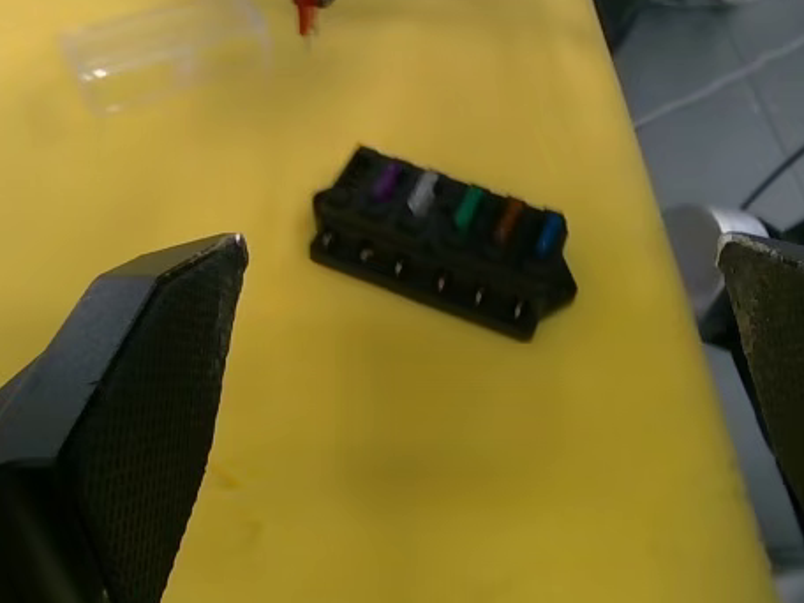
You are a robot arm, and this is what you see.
the black fuse box at [445, 242] measured length - 10.1 centimetres
the black fuse box at [445, 242] aperture needed - 4.6 centimetres
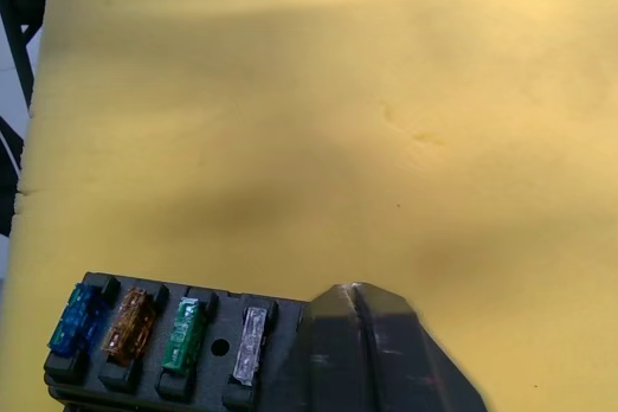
the red fuse at [127, 336] measured length - 1.9 centimetres
